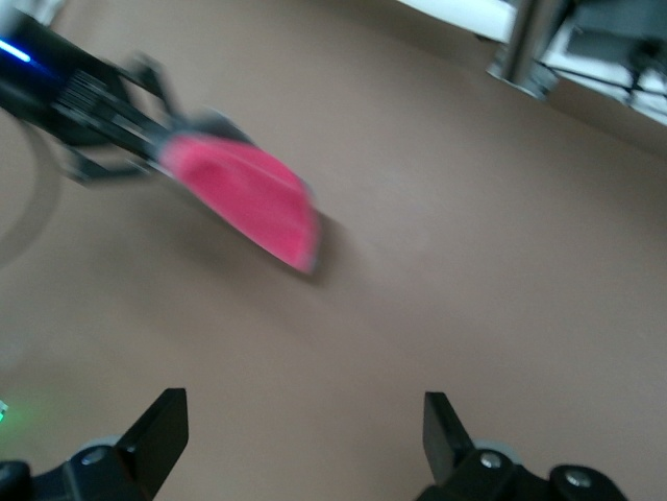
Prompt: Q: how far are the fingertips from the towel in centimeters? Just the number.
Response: 28.6

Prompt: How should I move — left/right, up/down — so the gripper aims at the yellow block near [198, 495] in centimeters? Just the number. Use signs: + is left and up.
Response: Not in frame.

